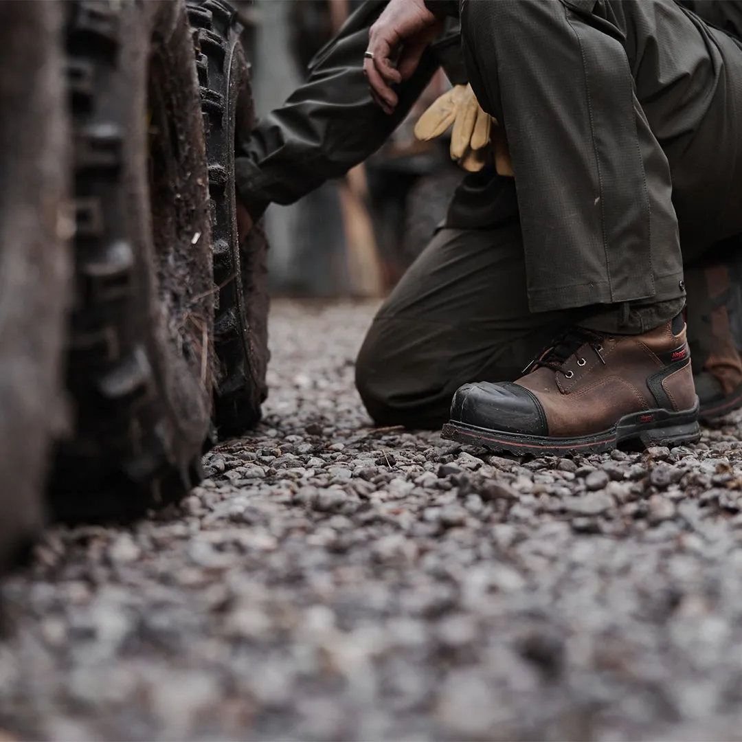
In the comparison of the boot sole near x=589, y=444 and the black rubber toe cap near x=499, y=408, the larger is the boot sole.
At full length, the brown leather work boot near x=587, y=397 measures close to thirty centimetres.
